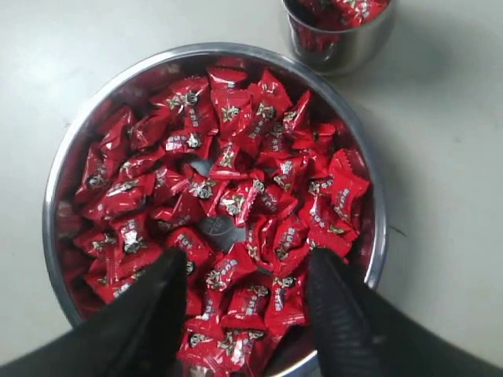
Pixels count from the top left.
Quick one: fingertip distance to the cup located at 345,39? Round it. Something like 15 cm.
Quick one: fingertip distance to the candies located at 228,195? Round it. Something like 15 cm.
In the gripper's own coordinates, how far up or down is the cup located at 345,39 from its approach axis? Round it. The gripper's vertical error to the cup located at 345,39, expressed in its own frame, is 7 cm up.
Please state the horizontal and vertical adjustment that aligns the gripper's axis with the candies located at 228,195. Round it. The gripper should go 1 cm left and 4 cm down.
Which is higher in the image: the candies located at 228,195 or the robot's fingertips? The candies located at 228,195 is higher in the image.
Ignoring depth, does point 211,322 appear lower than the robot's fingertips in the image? Yes.
